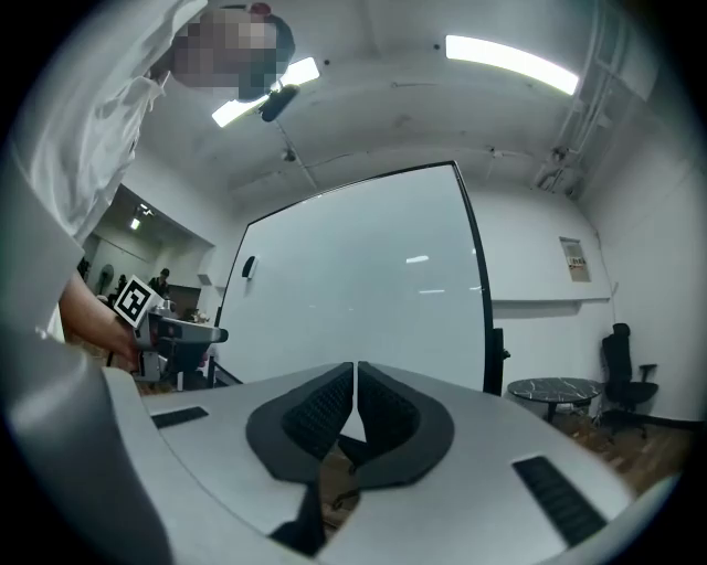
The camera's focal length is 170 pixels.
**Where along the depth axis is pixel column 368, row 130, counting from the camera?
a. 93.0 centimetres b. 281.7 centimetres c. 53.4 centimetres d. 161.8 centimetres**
d.

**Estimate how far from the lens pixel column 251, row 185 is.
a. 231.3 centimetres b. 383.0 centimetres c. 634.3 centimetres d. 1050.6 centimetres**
a.

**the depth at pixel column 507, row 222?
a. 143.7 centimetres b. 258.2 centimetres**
a.

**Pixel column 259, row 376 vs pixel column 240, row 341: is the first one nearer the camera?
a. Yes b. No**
a.

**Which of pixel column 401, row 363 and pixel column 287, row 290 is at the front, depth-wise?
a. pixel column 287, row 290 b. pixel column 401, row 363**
b.

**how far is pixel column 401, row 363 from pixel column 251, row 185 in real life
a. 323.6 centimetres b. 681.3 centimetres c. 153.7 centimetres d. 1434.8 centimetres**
a.

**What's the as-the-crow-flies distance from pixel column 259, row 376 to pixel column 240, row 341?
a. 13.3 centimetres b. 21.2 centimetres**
b.

